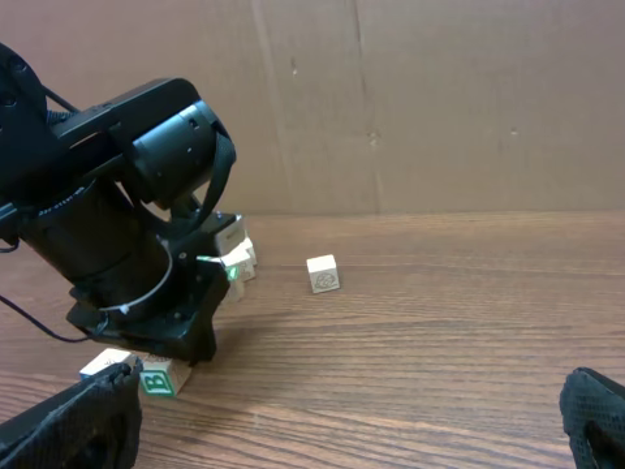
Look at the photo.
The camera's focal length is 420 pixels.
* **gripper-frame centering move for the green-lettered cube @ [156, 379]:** 7 in left; 7 in down
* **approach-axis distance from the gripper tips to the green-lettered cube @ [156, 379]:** 8 in
